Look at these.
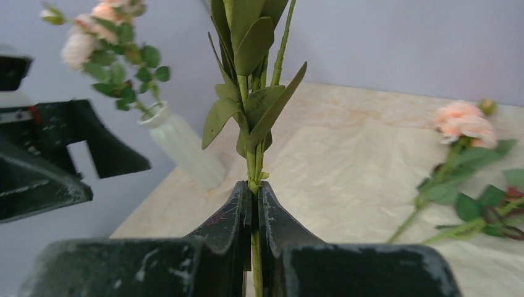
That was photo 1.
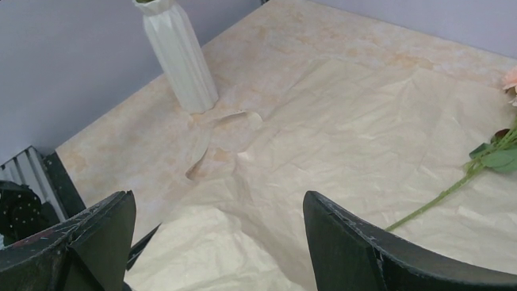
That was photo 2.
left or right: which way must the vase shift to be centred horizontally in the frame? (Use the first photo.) right
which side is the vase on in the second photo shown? left
